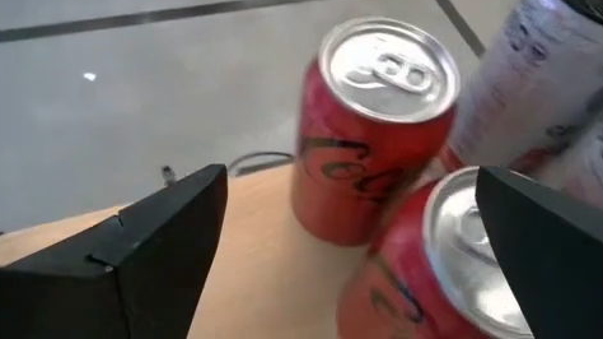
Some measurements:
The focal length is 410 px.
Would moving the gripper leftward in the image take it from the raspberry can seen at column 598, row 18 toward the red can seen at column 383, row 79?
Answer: yes
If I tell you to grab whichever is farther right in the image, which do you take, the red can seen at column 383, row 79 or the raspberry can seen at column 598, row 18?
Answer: the raspberry can
